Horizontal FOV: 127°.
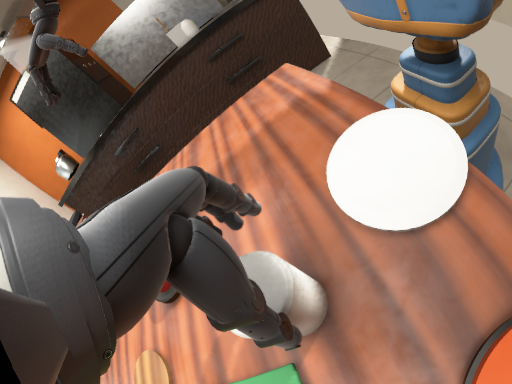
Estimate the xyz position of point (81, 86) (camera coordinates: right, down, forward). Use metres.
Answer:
(-1.549, -0.936, 1.478)

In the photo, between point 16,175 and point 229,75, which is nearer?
point 229,75

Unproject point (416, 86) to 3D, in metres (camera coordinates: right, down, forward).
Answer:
(0.417, -0.274, 0.452)

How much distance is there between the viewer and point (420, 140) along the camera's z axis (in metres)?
0.218

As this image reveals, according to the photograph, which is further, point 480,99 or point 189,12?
point 189,12

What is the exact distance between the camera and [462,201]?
0.167 meters

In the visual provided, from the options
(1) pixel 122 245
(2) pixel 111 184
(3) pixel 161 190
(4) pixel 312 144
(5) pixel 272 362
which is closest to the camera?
(1) pixel 122 245

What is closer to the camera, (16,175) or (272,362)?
(272,362)

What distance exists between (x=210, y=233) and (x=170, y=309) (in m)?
0.319

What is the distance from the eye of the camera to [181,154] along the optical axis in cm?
62.2

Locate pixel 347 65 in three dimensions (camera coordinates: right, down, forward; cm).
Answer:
(78.7, -108.8, 166.7)

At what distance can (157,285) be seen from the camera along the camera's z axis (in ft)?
0.214

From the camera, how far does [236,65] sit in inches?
68.66

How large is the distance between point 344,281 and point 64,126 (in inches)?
98.37

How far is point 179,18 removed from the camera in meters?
1.657

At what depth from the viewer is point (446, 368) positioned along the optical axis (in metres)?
0.103

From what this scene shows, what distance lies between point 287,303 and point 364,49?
89.11 inches

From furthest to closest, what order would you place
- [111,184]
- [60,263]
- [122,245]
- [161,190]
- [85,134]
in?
[111,184], [85,134], [161,190], [122,245], [60,263]

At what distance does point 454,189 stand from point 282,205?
0.216m

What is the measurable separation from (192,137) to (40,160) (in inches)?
97.88

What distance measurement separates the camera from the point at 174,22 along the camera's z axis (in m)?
1.667

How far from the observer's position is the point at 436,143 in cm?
20.3

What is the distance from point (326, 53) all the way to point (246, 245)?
7.246 ft
